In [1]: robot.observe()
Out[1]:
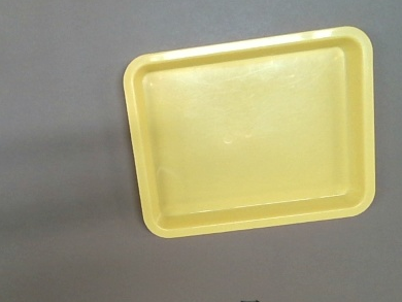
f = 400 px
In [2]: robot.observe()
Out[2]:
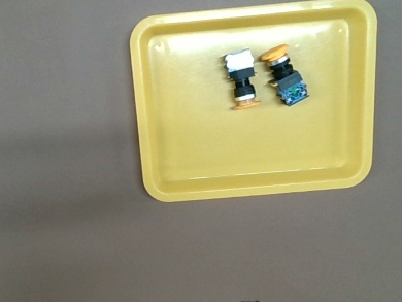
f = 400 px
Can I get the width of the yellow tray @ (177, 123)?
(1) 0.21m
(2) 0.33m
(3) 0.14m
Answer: (2) 0.33m
